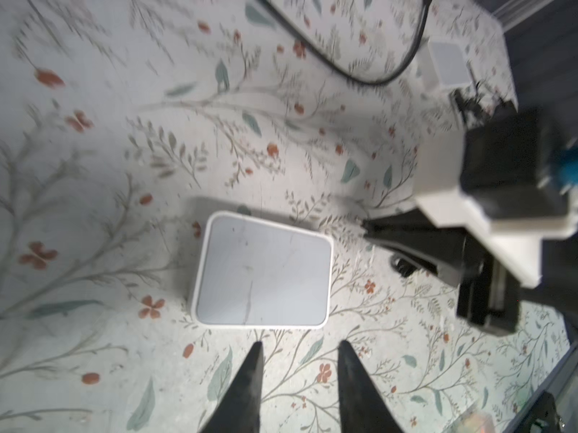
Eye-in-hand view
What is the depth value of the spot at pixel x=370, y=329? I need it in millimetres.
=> 240 millimetres
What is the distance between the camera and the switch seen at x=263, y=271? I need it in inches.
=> 6.8 inches
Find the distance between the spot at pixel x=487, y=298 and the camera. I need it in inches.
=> 6.3 inches
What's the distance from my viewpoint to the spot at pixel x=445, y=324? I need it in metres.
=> 0.299 metres
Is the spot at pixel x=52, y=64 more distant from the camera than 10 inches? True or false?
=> false
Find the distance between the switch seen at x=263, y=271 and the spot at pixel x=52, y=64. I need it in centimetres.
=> 17.4 centimetres
